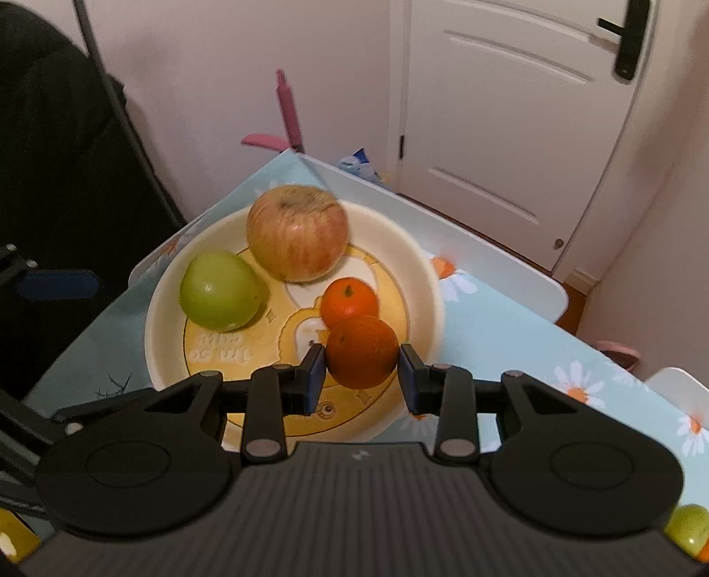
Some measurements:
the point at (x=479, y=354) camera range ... 22 centimetres.
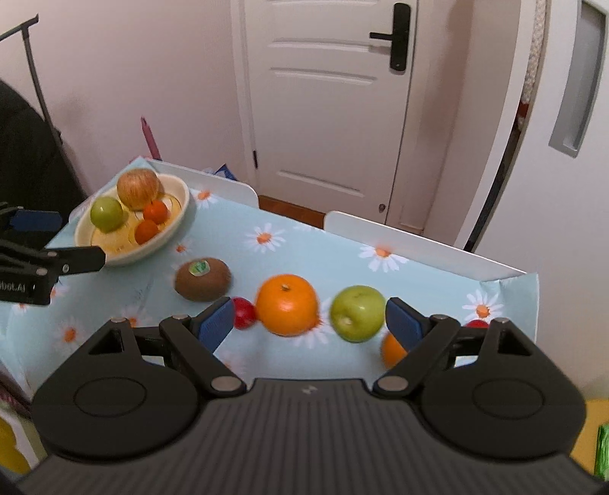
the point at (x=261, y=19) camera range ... 98 centimetres.
